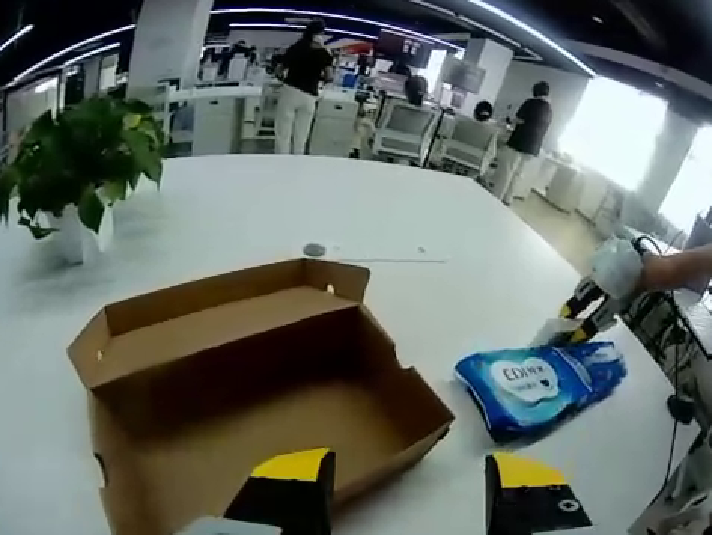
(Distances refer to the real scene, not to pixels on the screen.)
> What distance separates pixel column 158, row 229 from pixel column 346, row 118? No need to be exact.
A straight line from pixel column 158, row 229 to pixel column 346, row 118 would be 258 centimeters long.
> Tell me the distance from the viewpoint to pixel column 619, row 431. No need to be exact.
Seen from the camera, pixel column 619, row 431 lies at a depth of 31 centimeters.
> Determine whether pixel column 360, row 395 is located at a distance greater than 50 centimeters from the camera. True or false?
False
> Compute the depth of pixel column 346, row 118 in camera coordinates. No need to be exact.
From where the picture was taken, pixel column 346, row 118 is about 275 centimeters away.
